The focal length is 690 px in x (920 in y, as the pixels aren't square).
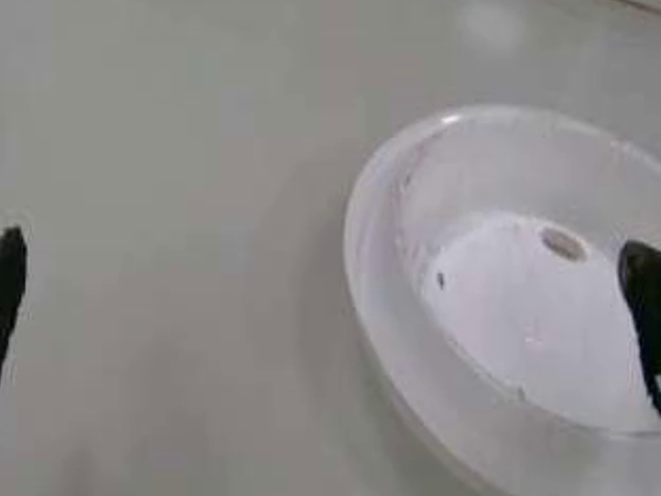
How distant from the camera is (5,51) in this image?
0.200 metres

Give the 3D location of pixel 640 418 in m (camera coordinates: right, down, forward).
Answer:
(0.062, 0.026, 0.146)

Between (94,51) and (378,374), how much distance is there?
0.125 m

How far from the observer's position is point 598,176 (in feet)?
0.605

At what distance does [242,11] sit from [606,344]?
0.459 feet

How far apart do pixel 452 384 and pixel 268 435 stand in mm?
37

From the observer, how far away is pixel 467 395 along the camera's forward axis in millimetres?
134

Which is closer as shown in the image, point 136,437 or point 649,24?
point 136,437

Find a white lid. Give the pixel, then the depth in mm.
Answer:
(541,312), 156 mm

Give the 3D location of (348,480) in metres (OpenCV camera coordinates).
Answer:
(0.003, 0.034, 0.136)

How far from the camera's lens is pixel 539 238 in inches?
6.77

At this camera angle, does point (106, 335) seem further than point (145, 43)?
No

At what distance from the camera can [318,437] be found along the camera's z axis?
14.1cm

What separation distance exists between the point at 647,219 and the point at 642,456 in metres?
0.059

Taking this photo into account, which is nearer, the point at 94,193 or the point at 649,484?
the point at 649,484

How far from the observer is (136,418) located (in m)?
0.136

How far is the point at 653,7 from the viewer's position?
27.4 centimetres

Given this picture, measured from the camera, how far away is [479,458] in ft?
0.426
